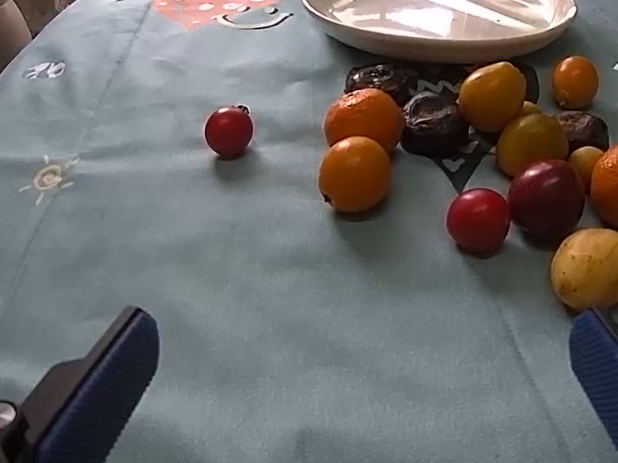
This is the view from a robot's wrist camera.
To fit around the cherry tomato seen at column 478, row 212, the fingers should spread 3 centimeters.
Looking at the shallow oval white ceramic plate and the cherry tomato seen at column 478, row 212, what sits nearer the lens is the cherry tomato.
